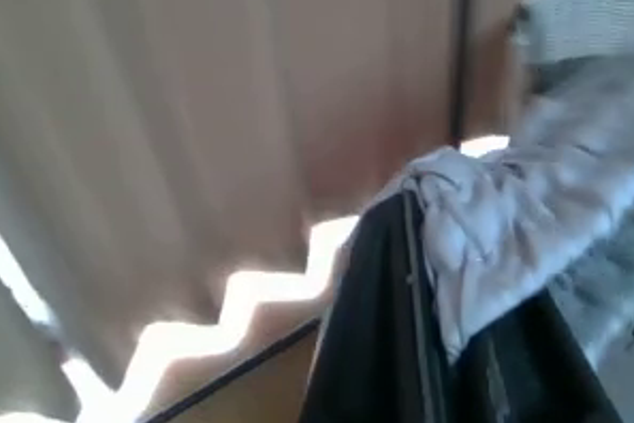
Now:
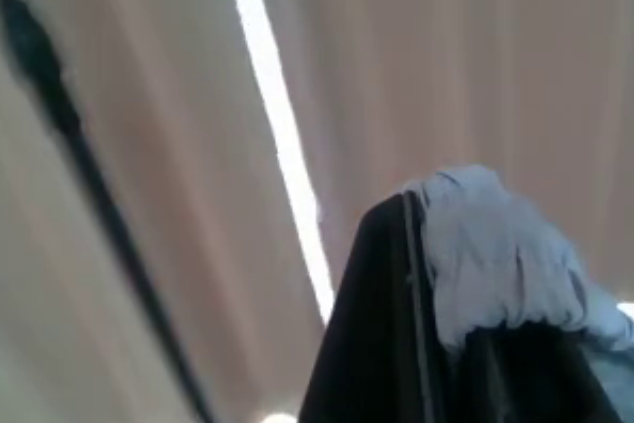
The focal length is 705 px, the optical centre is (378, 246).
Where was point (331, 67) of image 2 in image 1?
out of view
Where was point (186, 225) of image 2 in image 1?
out of view
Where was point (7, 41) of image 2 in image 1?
out of view
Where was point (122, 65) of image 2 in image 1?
out of view
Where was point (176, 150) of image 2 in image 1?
out of view
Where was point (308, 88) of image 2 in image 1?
out of view
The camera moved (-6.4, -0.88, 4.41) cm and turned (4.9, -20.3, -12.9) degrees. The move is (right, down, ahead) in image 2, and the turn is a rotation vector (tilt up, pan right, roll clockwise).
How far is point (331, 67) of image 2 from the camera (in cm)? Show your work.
In image 1: out of view, so can't triangulate
Depth by eye ≈ 77.2 cm
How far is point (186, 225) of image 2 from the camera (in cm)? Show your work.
In image 1: out of view, so can't triangulate
Depth by eye ≈ 88.9 cm
